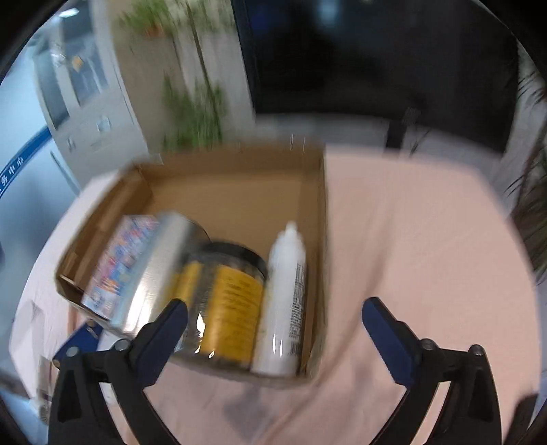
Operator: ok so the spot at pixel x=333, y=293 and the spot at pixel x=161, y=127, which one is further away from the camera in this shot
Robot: spot at pixel x=161, y=127
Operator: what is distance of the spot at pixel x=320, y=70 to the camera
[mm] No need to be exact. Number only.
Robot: 494
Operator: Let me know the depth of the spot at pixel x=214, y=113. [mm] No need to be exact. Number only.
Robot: 891
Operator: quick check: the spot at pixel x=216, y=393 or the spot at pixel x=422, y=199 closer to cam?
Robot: spot at pixel x=216, y=393
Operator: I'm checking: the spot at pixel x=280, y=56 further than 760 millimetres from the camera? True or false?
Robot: false
